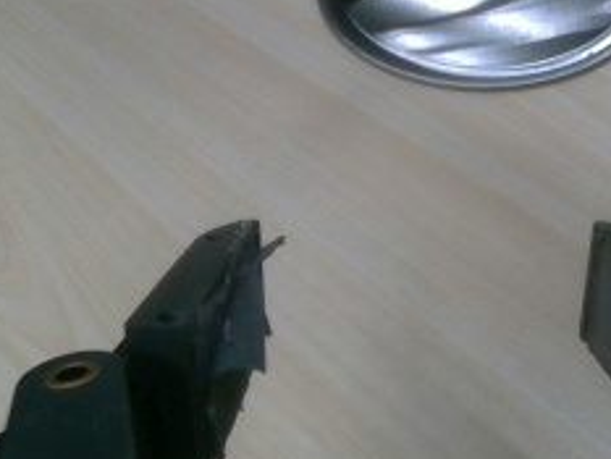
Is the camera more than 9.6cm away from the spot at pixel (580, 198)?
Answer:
Yes
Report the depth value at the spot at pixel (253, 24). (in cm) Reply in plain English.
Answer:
Looking through the camera, the spot at pixel (253, 24) is about 25.1cm away.
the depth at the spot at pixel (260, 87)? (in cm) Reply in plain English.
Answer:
Relative to the camera, the spot at pixel (260, 87) sits at a depth of 23.0cm.
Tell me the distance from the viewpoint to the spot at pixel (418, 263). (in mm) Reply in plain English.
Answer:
The depth of the spot at pixel (418, 263) is 177mm.
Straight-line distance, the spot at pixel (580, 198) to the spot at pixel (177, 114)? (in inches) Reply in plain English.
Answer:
A string stretched from the spot at pixel (580, 198) to the spot at pixel (177, 114) would measure 6.0in.
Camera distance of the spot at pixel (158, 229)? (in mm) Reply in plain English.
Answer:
The distance between the lens and the spot at pixel (158, 229) is 203mm.
